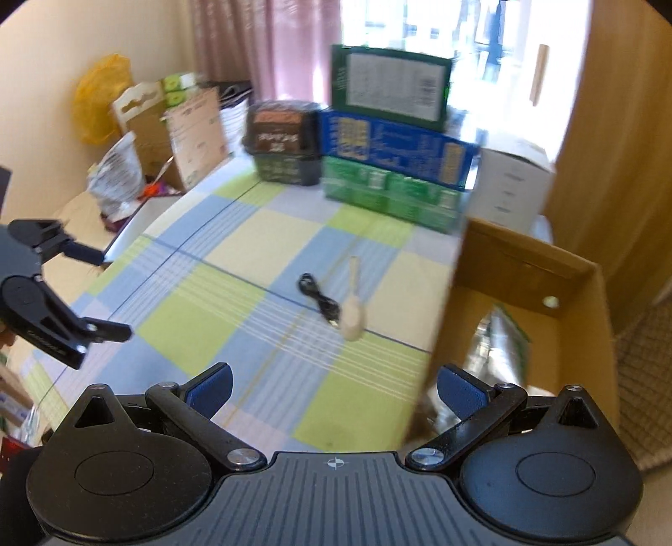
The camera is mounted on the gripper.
- What's the camera's distance to the surface at 311,195? Roughly is fine. Tell me briefly.
- Maybe 61 centimetres.
- What's the camera's distance to the surface at 432,81? Roughly is fine. Tell me briefly.
- Maybe 35 centimetres.
- What's the camera's distance to the surface at 468,272? Roughly is fine. Tell me briefly.
- Maybe 40 centimetres.
- What's the camera's distance to the surface at 318,184? Roughly is fine. Tell me briefly.
- Maybe 63 centimetres.
